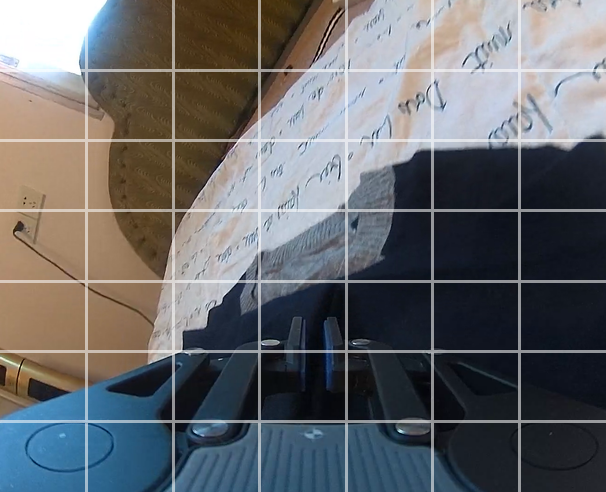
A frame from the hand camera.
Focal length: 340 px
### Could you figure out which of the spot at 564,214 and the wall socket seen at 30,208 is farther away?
The wall socket seen at 30,208.

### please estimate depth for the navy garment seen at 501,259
~12.2 cm.

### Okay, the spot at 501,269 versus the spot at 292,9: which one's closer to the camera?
The spot at 501,269.

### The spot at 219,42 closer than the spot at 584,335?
No.

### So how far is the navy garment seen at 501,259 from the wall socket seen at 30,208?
~116.1 cm.

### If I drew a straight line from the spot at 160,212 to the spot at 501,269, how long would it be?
~95.2 cm.

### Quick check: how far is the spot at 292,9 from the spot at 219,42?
~23.8 cm.

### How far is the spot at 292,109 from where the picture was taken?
~40.8 cm.

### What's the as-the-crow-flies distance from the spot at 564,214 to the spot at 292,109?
~36.3 cm.

